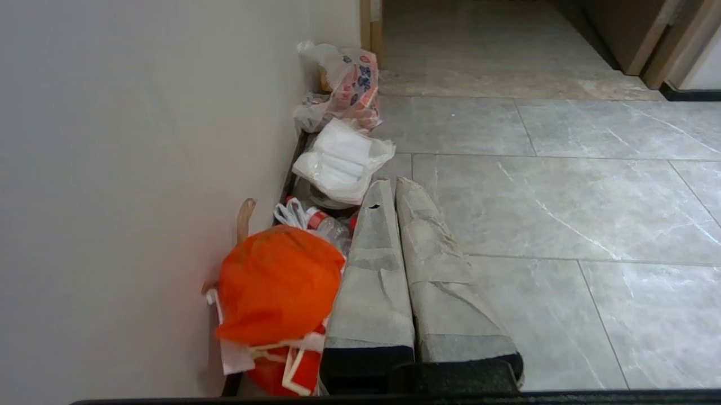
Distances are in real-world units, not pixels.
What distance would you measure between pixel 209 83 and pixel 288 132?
0.49 m

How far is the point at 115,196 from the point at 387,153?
0.72 m

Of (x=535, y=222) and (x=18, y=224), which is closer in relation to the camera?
(x=18, y=224)

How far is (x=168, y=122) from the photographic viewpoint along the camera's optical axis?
0.49m

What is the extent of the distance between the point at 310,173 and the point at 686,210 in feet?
3.42

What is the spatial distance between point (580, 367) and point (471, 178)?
577mm

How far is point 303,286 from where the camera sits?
54.4 cm

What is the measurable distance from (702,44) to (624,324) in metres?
1.14

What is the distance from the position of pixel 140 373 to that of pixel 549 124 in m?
1.38

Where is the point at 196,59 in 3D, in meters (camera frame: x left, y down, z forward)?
(0.246, -0.224, 0.549)

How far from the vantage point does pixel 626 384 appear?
2.320 feet

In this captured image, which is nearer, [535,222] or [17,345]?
[17,345]

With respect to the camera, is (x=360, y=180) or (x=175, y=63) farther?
(x=360, y=180)

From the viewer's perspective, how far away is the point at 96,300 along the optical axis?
0.38 m

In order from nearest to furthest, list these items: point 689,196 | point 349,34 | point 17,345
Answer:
point 17,345 < point 689,196 < point 349,34

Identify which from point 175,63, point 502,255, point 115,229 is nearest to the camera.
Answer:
point 115,229

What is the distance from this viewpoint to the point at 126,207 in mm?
410

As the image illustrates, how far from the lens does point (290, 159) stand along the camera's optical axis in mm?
1123

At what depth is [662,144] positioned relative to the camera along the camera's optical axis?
1.22 m

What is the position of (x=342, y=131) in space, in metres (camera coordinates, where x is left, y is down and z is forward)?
(0.054, -0.222, 1.063)

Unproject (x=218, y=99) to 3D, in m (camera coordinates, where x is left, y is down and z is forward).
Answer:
(0.244, -0.187, 0.631)

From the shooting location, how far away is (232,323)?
0.51 metres

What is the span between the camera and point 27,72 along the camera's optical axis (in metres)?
0.29
